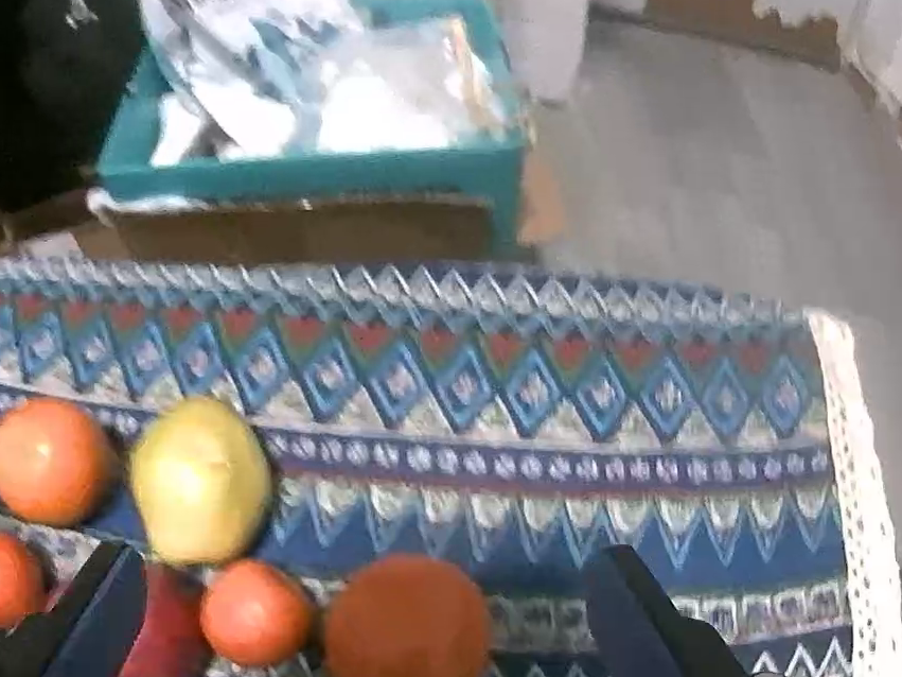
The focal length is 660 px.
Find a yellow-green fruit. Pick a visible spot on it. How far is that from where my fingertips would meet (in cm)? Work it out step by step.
Where the fingertips would meet: at (373, 562), depth ≈ 12.9 cm
Yellow-green fruit: at (197, 464), depth ≈ 26.9 cm
Ahead = object depth − fingertip depth = 26.9 − 12.9 = 14.0 cm
Right of the fingertips ≈ -7.3 cm
Down from the fingertips ≈ -0.2 cm
Straight-line distance = √(ahead² + right² + down²) = √(14.0² + (-7.3)² + (-0.2)²) = 15.8 cm
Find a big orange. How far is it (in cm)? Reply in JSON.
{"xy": [409, 622], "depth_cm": 23.2}
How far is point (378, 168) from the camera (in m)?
0.49
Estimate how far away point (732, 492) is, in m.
0.29
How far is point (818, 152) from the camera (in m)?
1.04
